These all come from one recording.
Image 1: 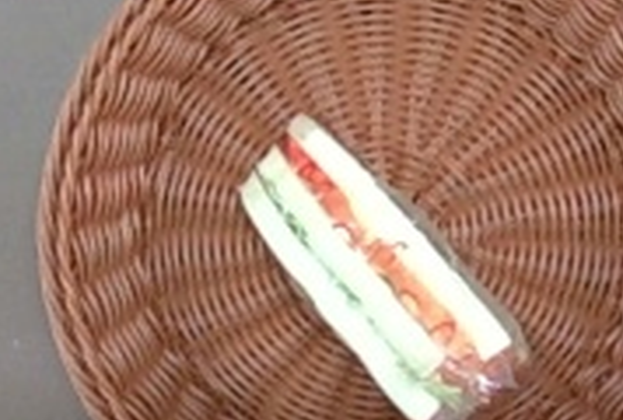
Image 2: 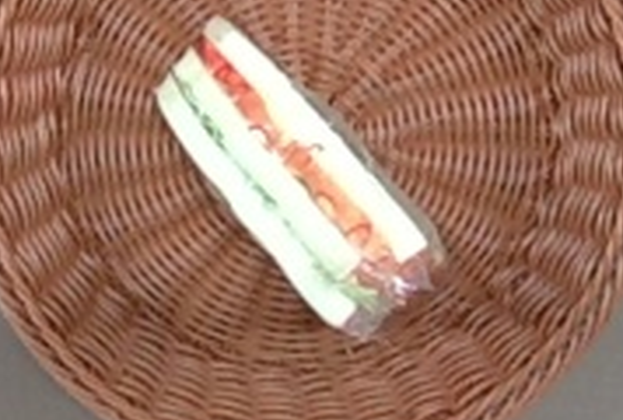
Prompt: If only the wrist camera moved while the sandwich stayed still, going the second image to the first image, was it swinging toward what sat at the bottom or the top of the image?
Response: The top.

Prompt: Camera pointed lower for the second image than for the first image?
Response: Yes.

